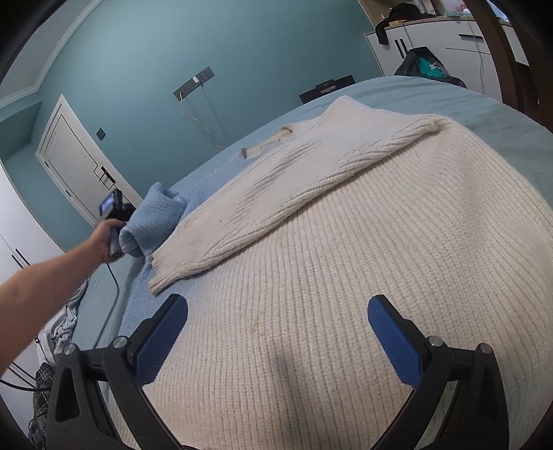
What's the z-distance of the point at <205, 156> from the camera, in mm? 1579
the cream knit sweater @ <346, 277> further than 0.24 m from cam nope
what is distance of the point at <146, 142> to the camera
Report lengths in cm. 141.3
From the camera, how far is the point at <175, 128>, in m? 1.397
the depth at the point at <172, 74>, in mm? 1103
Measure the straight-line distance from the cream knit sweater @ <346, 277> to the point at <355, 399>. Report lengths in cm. 8.3
